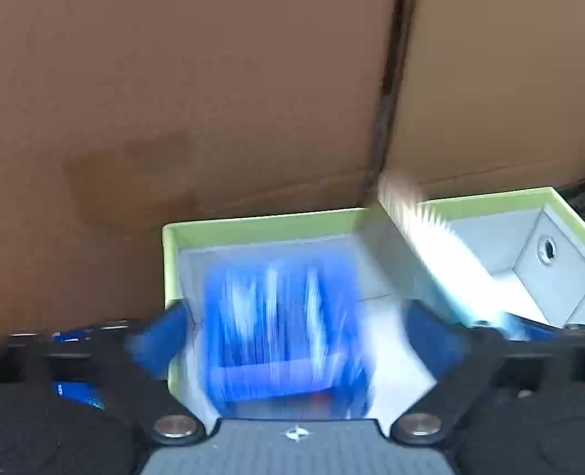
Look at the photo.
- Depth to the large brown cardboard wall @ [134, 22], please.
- Depth: 0.165 meters.
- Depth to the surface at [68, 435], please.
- Depth: 0.056 meters.
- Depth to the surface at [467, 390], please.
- Depth: 0.071 meters.
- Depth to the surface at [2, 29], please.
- Depth: 0.133 meters.
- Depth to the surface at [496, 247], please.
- Depth: 0.306 meters.
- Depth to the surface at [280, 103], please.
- Depth: 0.230 meters.
